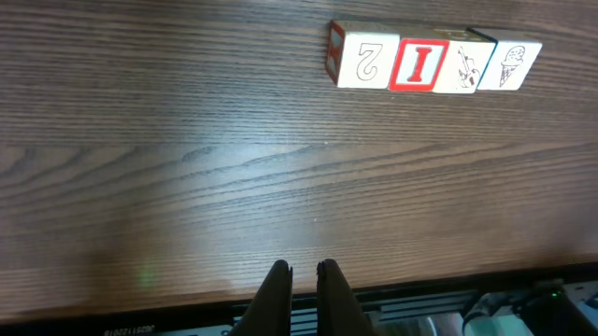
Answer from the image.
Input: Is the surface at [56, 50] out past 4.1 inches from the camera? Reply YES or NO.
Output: YES
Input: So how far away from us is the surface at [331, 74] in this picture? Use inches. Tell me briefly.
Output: That's 7.2 inches.
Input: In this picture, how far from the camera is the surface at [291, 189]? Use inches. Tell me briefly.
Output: 9.9 inches, roughly.
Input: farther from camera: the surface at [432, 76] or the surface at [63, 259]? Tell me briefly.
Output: The surface at [63, 259].
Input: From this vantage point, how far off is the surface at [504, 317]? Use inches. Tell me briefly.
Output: About 16.3 inches.
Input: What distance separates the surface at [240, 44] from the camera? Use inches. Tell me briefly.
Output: Estimated at 6.9 inches.
